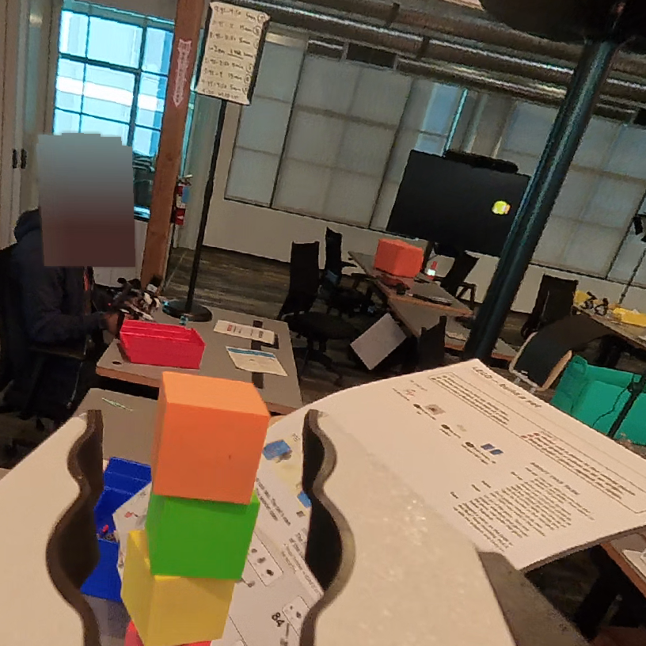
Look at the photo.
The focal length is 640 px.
**For this image, determine the depth of the spot at (540, 34).**
1248 mm

**What's the camera depth reading for the spot at (449, 577)?**
87 mm

**For the log: distance between the spot at (537, 519) and the spot at (156, 604)?**
389 mm

**Find the distance between the spot at (39, 290) and the camera.**
2348 mm

**The spot at (579, 508) vs the spot at (30, 468): how much deeper into the scene is the first?**
395 mm

**How far does the spot at (156, 604) lie from the point of view of this shot?**
156 mm

**What's the range from the camera to the spot at (537, 519)?**
482 mm

